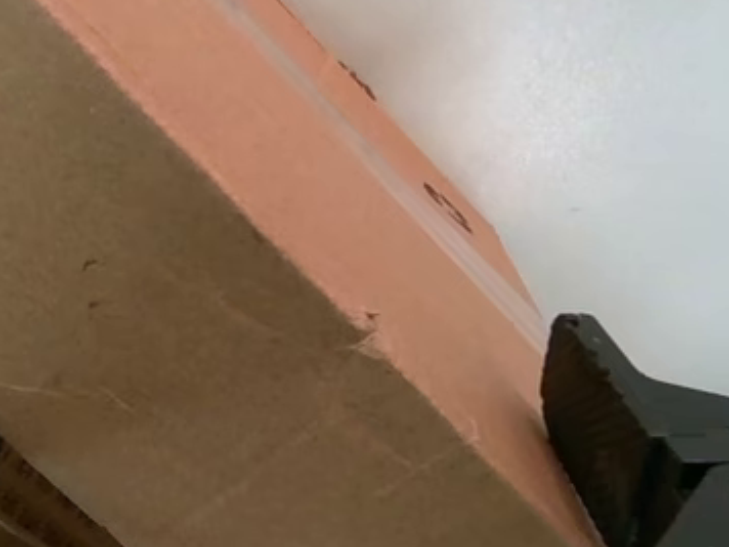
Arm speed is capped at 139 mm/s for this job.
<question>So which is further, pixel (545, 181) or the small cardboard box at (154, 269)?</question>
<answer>pixel (545, 181)</answer>
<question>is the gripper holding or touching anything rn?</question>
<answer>The dark finger at the lower right is right up against the taped side of a cardboard box, though it's not clear whether it's actually gripping it.</answer>
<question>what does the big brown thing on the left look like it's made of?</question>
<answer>It looks like cardboard, with a scuffed and slightly torn edge.</answer>
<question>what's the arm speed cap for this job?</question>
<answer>The arm speed is capped at 139 mm/s.</answer>
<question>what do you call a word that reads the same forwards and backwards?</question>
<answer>A palindrome</answer>
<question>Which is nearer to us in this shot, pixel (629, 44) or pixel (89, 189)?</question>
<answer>pixel (89, 189)</answer>
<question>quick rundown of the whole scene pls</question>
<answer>A brown cardboard box fills most of the left side, with one face looking orange-pink and a strip of clear tape running along it. There are some dark printed marks near its far edge and a small tear on the nearer edge. A dark gripper finger is at the lower right, and the background at the upper right is plain and whitish.</answer>
